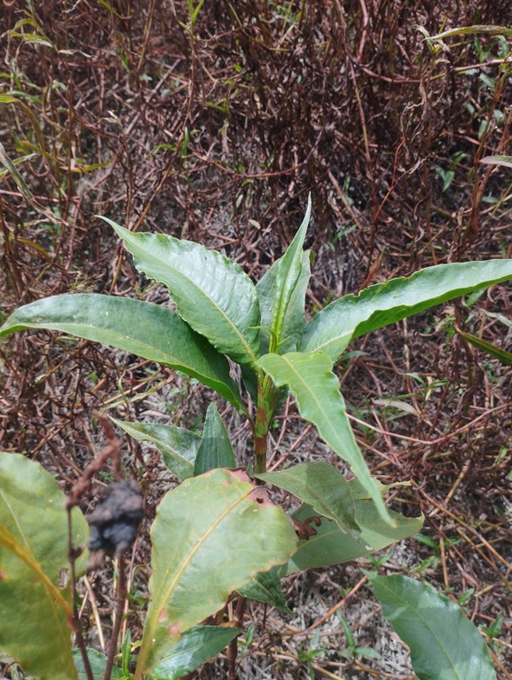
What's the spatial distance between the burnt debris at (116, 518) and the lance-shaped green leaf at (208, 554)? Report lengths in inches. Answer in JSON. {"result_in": 3.9}
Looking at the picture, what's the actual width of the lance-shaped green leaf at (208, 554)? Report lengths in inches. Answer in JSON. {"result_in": 2.7}
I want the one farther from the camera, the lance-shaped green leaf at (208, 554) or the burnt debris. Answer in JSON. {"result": "lance-shaped green leaf"}
